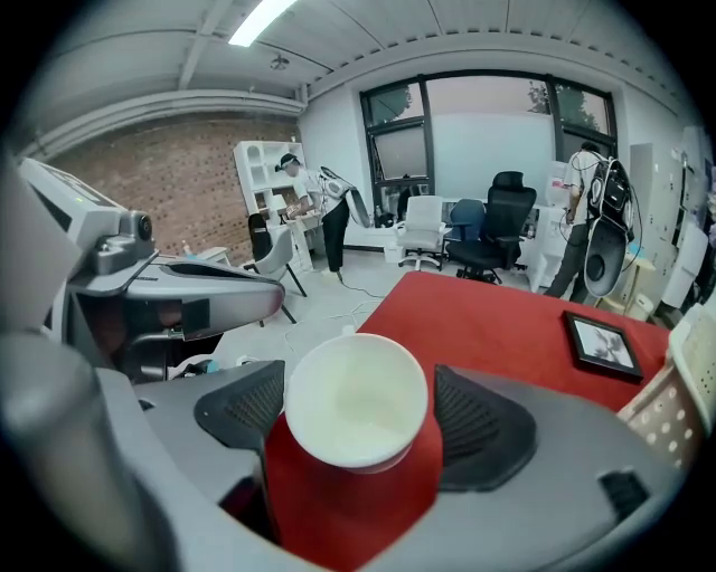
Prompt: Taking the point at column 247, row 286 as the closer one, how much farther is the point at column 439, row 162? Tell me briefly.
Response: That's about 5.8 ft.

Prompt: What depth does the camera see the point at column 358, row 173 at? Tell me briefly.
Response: About 7.4 ft from the camera.

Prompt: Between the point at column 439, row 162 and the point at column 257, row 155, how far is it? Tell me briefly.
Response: Best guess: 7.9 ft.

